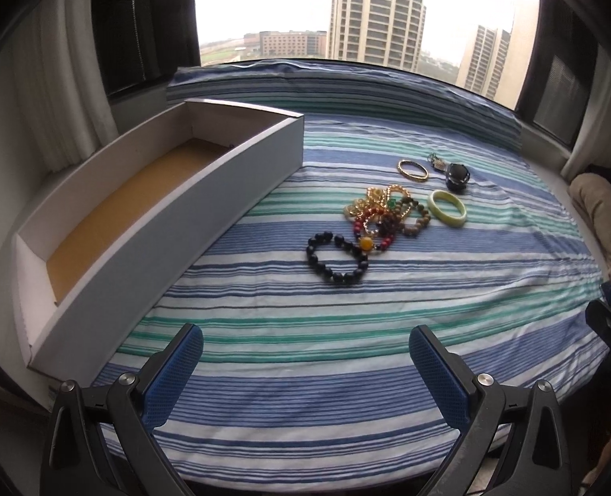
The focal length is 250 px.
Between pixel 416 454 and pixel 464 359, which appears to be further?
pixel 464 359

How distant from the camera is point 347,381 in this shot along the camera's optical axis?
0.213 meters

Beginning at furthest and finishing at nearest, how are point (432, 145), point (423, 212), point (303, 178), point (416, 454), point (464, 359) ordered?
point (432, 145) → point (303, 178) → point (423, 212) → point (464, 359) → point (416, 454)

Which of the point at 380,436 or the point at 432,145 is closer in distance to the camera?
the point at 380,436

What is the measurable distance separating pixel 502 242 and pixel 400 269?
23.8cm

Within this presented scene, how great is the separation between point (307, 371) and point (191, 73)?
790 mm

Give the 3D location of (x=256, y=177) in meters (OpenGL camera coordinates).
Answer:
(-0.069, 0.100, -0.335)

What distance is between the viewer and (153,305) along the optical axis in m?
0.251

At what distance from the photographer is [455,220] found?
1.143 ft

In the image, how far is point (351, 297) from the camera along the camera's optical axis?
10.74 inches

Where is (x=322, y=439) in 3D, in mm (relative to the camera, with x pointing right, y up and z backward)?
(16, -176, -176)

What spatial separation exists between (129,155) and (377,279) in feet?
1.671

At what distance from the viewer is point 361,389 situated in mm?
208

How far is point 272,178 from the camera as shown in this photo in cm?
36.8

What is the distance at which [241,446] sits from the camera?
0.547 feet

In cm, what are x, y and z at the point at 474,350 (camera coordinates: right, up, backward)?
(20.5, -12.1, -22.6)

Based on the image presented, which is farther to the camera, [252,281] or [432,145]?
[432,145]

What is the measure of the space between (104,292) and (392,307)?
313 millimetres

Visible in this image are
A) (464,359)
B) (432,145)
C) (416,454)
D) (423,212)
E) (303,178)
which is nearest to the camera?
(416,454)

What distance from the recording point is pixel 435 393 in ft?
0.250

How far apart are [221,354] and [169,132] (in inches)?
18.72

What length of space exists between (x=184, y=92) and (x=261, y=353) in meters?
0.699

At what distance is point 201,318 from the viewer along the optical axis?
0.247 metres
